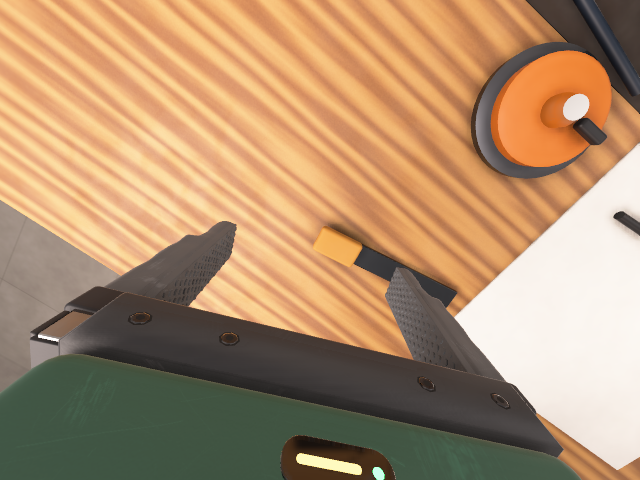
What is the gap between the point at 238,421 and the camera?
46 mm

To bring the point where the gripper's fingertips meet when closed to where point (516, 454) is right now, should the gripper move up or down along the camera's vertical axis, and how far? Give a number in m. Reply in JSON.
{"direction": "down", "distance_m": 0.029}

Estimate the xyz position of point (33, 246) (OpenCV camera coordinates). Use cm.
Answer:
(-129.8, 2.9, 122.7)

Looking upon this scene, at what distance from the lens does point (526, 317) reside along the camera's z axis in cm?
33.0

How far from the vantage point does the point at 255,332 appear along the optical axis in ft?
0.226

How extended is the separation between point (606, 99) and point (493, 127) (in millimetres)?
89

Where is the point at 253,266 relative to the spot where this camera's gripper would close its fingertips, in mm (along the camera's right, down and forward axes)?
(-78, 18, 148)

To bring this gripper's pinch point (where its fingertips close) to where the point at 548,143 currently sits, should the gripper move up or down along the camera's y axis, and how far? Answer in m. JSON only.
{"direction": "up", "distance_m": 0.103}

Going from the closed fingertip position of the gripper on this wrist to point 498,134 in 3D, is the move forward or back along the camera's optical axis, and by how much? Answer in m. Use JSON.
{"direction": "forward", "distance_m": 0.068}

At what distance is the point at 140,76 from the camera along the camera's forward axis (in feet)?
0.912

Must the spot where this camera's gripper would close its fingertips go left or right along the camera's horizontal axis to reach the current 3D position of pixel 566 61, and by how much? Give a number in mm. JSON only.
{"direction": "right", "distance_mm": 213}

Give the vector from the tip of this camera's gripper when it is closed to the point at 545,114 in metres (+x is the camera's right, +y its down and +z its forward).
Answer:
(0.201, -0.124, 0.051)

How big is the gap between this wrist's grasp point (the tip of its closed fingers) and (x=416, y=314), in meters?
0.074

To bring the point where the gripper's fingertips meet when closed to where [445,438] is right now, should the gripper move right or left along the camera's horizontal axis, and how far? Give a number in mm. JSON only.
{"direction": "right", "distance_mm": 29}

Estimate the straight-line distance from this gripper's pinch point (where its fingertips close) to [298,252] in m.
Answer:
0.141

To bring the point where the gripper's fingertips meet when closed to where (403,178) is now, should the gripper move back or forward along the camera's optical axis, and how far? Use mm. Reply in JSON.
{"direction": "forward", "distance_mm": 108}

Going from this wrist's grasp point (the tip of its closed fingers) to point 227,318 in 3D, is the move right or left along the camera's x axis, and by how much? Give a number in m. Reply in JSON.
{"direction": "left", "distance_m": 0.020}

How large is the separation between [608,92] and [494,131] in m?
0.090

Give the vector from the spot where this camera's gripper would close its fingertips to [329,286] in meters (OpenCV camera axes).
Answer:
(0.016, 0.043, 0.151)

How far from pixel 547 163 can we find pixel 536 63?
3.44 inches
